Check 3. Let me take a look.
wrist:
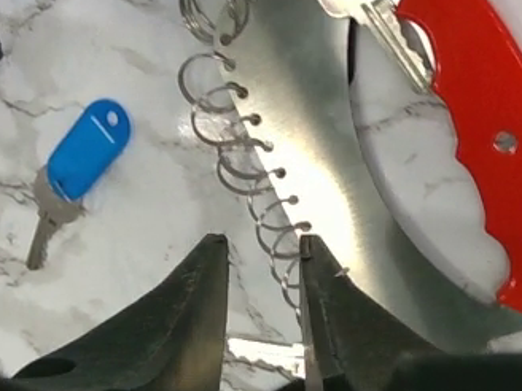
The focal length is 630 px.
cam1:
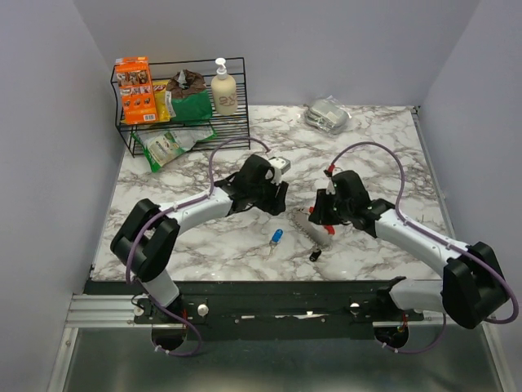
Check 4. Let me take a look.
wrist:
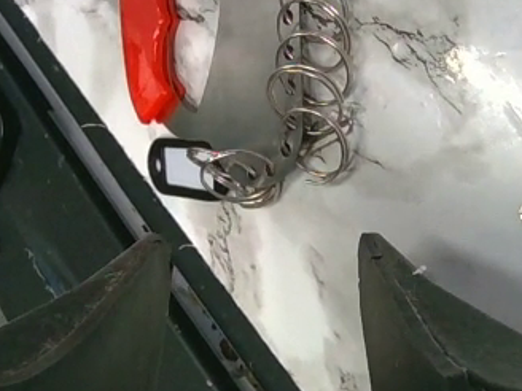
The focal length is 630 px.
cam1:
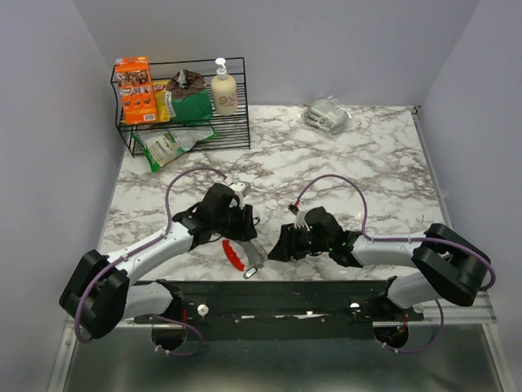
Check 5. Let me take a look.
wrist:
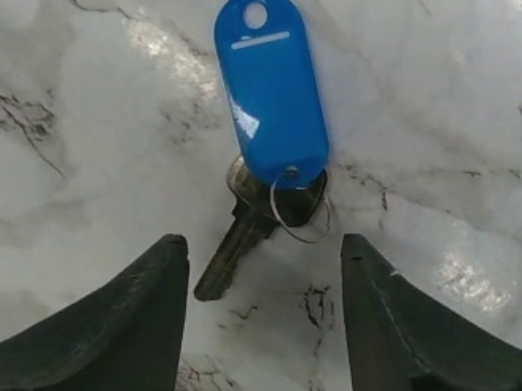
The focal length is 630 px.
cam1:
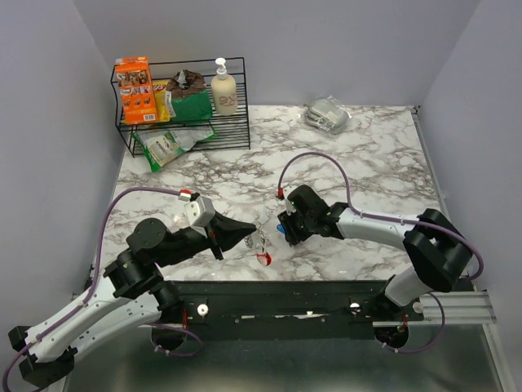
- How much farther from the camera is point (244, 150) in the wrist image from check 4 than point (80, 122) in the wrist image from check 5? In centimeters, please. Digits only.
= 3.6
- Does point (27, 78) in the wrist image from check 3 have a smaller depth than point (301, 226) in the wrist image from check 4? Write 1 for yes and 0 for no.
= 0
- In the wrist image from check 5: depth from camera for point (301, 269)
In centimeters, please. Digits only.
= 16.9
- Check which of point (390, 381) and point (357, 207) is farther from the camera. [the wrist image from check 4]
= point (357, 207)
